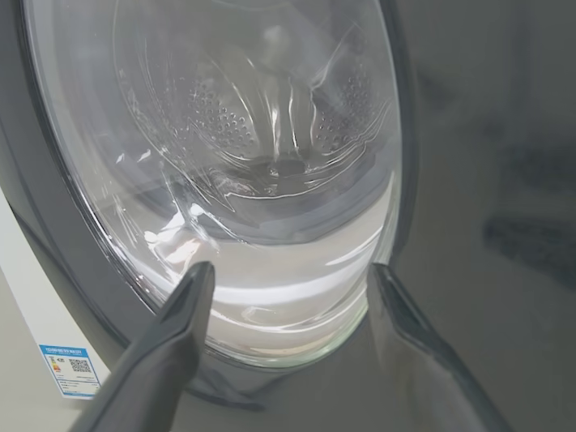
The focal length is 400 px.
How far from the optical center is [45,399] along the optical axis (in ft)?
1.926

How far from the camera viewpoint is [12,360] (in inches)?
25.47

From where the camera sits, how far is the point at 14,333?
697mm

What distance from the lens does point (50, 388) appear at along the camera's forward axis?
1.982ft

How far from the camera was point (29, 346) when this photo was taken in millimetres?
676

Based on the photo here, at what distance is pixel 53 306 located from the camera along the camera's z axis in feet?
1.543
